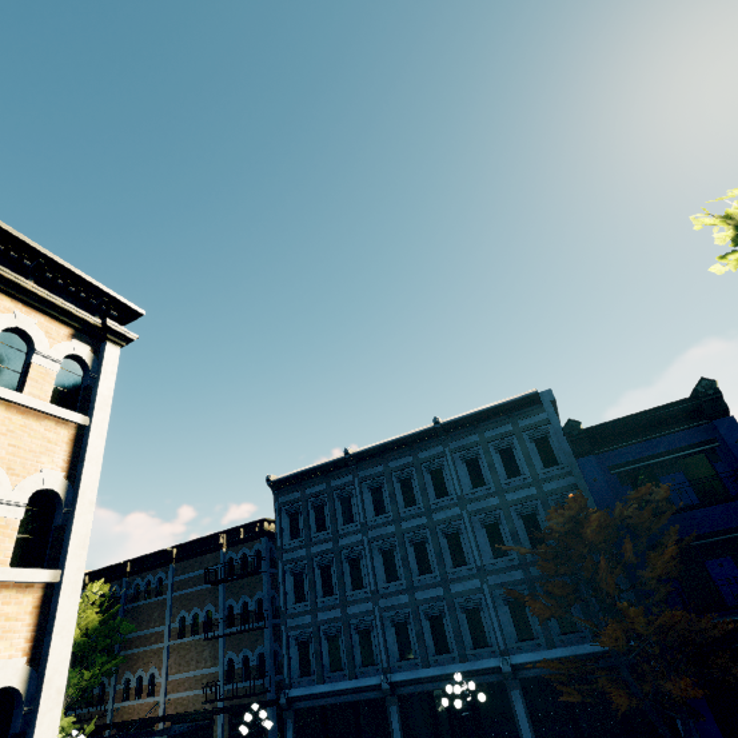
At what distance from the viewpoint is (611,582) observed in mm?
13289

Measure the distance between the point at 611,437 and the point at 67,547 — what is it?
1830 centimetres

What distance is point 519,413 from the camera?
65.3 feet

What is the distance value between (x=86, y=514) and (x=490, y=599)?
15.8 metres

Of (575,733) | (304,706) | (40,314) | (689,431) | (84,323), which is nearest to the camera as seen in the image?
(40,314)

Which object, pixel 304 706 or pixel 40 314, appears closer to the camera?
pixel 40 314

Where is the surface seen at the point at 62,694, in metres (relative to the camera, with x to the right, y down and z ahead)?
(-4.07, 4.33, 5.49)

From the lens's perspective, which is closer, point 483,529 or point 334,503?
point 483,529

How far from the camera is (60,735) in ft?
62.4

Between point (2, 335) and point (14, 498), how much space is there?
270 centimetres

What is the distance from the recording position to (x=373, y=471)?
2191 cm

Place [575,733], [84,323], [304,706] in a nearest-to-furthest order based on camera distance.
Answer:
[84,323] → [575,733] → [304,706]

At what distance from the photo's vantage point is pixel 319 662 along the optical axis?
18.9 metres

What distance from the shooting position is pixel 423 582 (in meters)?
18.7

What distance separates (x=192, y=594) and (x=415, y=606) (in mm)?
14172

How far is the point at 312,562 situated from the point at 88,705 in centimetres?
1749

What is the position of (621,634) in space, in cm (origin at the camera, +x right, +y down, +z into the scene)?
(703, 744, 1192)

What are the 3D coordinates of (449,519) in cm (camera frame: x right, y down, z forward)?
(360, 686, 1923)

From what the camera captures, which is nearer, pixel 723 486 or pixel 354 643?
pixel 723 486

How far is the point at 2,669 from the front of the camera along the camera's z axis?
202 inches

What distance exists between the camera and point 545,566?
1518cm

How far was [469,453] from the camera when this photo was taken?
66.4 ft

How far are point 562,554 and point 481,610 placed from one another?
4294mm
